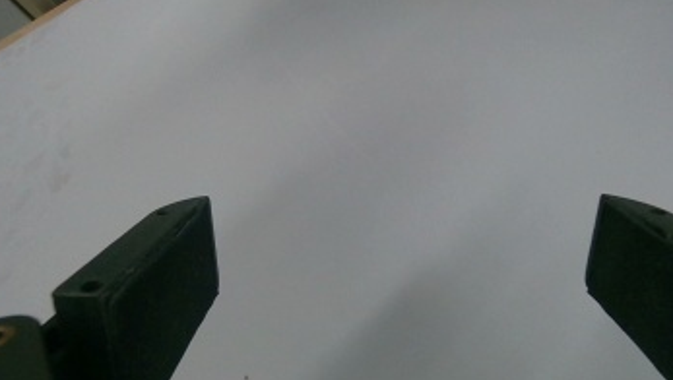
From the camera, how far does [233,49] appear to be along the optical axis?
0.253 meters

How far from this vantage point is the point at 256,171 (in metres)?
0.199

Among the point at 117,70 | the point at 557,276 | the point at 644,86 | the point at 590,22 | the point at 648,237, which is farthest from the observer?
the point at 117,70

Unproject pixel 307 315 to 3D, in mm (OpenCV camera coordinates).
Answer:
(-11, 46, 156)

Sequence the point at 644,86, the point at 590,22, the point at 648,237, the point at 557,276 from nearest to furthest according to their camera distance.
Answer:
the point at 648,237
the point at 557,276
the point at 644,86
the point at 590,22

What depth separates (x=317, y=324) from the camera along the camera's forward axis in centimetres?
15.4

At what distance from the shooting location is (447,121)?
0.184m

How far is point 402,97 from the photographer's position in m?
0.198

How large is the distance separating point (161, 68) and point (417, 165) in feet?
0.586

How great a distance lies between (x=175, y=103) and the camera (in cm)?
24.1

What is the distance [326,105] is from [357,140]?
0.096 feet

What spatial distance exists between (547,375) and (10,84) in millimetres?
370

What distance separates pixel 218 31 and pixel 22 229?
15.6 centimetres

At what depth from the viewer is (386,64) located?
0.694 feet

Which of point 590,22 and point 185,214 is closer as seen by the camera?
point 185,214

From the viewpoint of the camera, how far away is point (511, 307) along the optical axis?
0.138 metres

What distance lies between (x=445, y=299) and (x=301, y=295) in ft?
0.176

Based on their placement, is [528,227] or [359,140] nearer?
[528,227]

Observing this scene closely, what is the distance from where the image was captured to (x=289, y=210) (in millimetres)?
183

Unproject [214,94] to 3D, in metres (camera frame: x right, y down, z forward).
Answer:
(-0.068, -0.054, 0.237)

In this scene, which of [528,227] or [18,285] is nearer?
[528,227]

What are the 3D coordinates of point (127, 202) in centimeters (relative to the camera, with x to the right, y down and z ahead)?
(-10.4, 0.6, 21.2)

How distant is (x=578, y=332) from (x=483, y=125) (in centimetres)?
8.9
